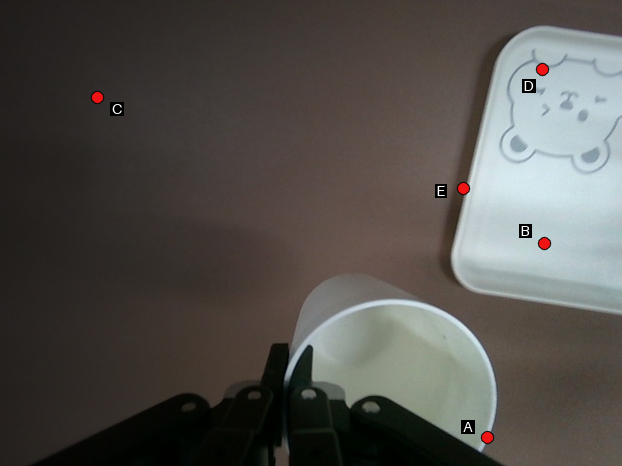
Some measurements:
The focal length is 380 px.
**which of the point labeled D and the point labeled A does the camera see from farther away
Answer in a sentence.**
The point labeled D sits farther back.

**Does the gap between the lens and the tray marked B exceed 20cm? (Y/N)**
Y.

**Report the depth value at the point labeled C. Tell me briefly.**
Looks like 32.7cm.

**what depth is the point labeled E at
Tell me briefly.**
Depth: 33.0cm.

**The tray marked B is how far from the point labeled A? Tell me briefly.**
Roughly 25.1cm.

